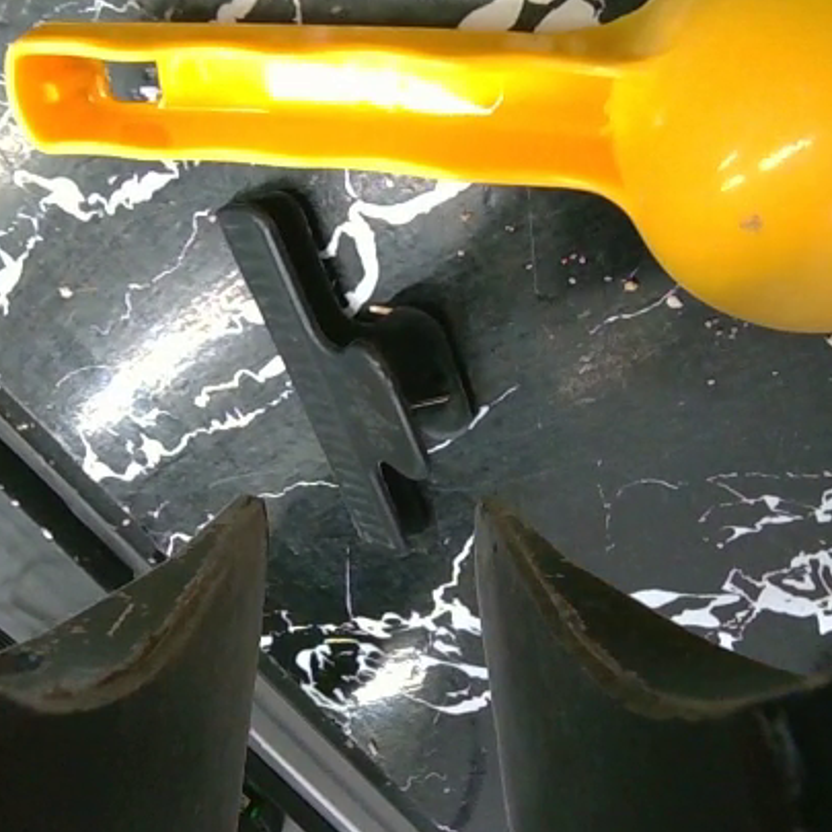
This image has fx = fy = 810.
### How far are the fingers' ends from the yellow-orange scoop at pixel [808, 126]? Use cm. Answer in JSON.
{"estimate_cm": 9.2}

